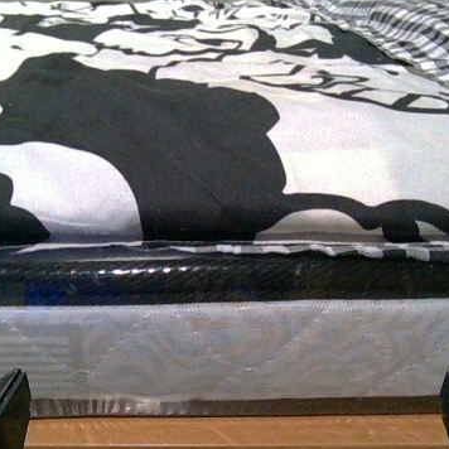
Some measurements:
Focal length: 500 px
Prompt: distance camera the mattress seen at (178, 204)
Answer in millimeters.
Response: 217 millimeters

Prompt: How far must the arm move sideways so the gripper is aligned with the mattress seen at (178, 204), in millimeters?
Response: 13 millimeters left

